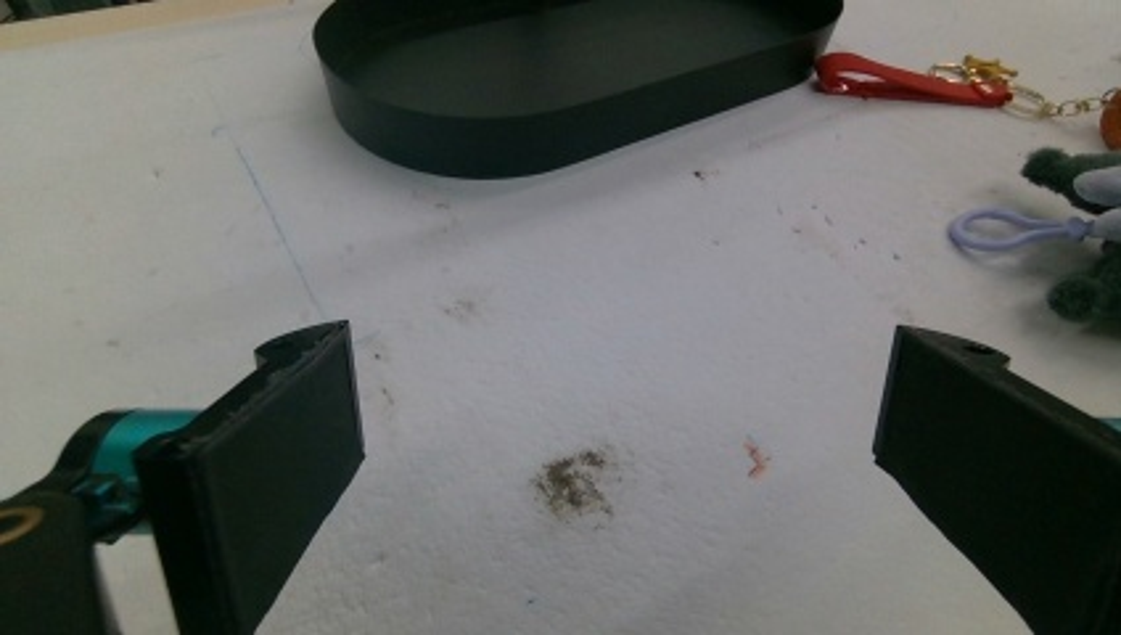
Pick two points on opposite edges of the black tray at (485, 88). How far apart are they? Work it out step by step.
Actual size ≈ 23.9 cm
Edge pixels: (329, 88), (783, 88)
Size in the image = 783 - 329 = 454 px
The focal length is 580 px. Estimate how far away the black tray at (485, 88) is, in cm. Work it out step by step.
Distance from the camera = focal length * actual size / size in the image = 580 * 23.9 / 454 = 30.5 cm
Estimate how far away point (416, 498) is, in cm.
16.3
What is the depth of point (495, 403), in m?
0.185
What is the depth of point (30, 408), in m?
0.172
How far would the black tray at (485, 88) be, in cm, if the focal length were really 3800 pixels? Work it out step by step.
Distance from the camera = focal length * actual size / size in the image = 3800 * 23.9 / 454 = 200.0 cm
